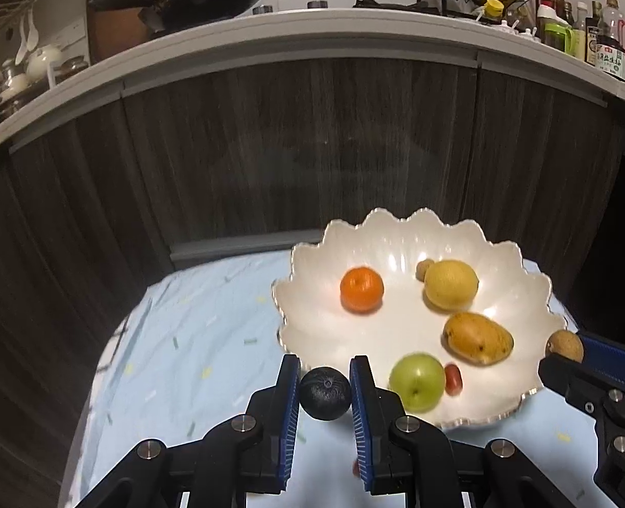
(1) Please tell me the depth of the spot at pixel (x=558, y=341) as seen from the camera. Answer in a sentence.
Solution: That's 113mm.
(2) Which is closest to the camera between the spot at pixel (x=397, y=82) and the spot at pixel (x=303, y=192)? Tell me briefly.
Solution: The spot at pixel (x=397, y=82), by the look of it.
(3) Distance, the spot at pixel (x=171, y=370) to the spot at pixel (x=303, y=192)? Tell me briefly.
Solution: Roughly 362mm.
(4) the spot at pixel (x=440, y=273) or the spot at pixel (x=330, y=128) nearer to camera
Answer in a sentence.
Solution: Pretty sure it's the spot at pixel (x=440, y=273).
(5) Next, the distance between the spot at pixel (x=397, y=82) and the spot at pixel (x=454, y=93). Answer in a sentence.
Solution: I get 100mm.
